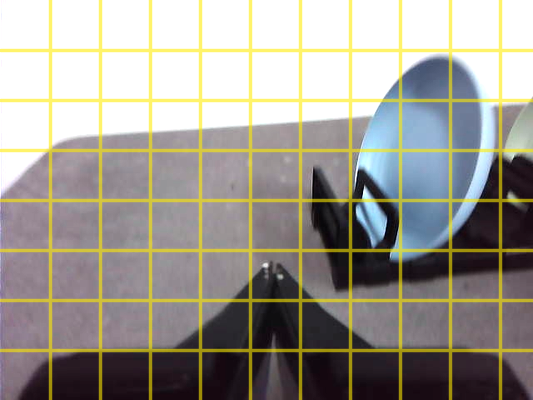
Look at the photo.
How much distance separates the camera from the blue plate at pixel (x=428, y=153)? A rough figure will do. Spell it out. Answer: Thirty-seven centimetres
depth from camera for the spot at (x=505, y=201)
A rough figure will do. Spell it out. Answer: Forty-three centimetres
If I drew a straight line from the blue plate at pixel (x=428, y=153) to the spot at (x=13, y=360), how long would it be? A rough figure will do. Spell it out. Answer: Forty-one centimetres
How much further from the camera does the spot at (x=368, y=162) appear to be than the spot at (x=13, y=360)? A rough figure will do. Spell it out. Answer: Fourteen centimetres
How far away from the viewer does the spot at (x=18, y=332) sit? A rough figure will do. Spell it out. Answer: Thirty-four centimetres
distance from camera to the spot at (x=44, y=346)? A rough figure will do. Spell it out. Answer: Thirty-two centimetres
